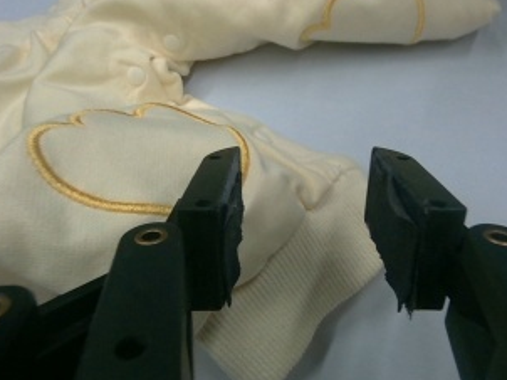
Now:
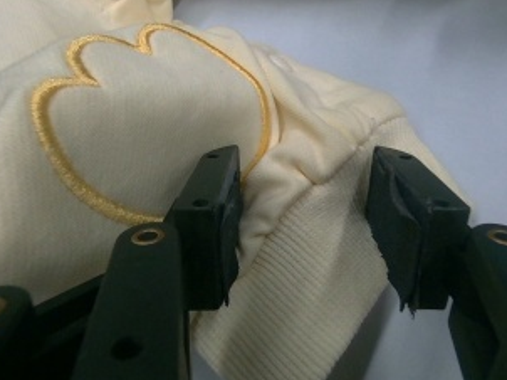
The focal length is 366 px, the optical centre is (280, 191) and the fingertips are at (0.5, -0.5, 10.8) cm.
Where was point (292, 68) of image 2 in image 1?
[272, 140]
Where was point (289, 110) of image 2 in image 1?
[273, 159]
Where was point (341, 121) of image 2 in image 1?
[317, 167]
